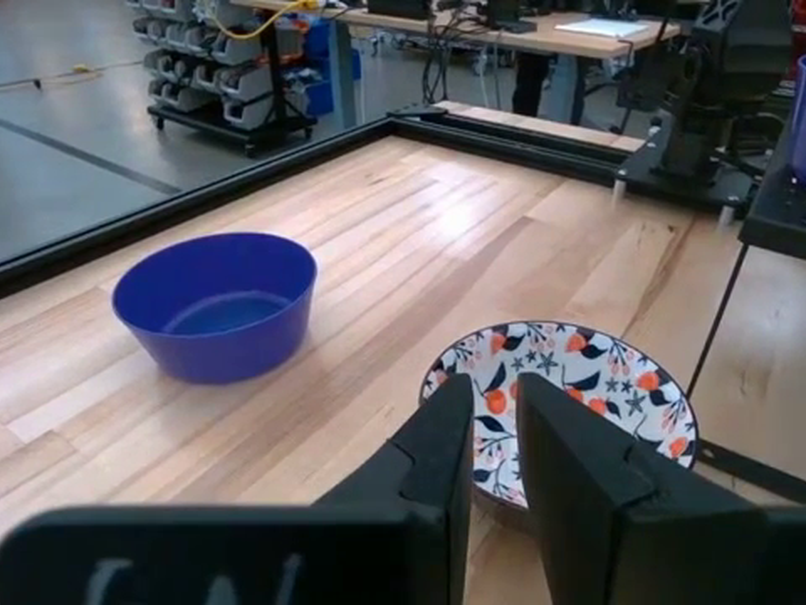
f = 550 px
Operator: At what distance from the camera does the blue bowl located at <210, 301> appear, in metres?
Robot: Roughly 0.384 metres.
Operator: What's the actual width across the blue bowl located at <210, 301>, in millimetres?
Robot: Roughly 112 millimetres.
